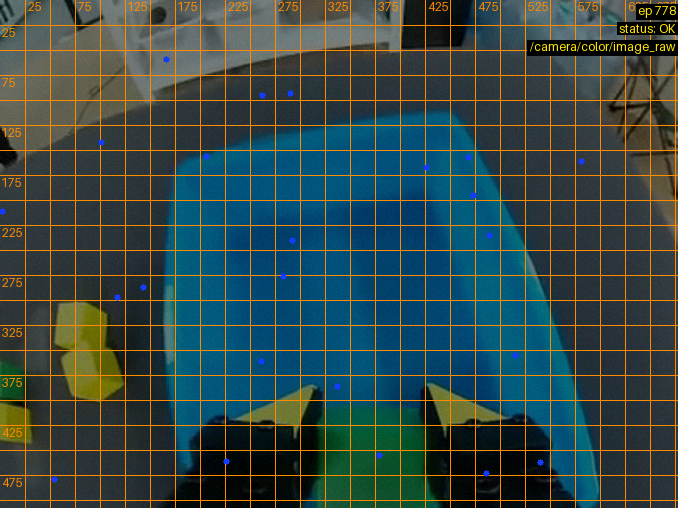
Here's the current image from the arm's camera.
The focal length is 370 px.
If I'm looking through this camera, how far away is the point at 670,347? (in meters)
0.187
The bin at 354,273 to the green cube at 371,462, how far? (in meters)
0.143
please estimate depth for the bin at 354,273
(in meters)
0.230
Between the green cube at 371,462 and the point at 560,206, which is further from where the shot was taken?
point at 560,206
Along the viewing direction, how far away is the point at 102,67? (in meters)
1.666
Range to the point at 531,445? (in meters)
0.069
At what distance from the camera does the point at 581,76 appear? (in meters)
1.072
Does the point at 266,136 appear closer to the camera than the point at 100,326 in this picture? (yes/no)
no
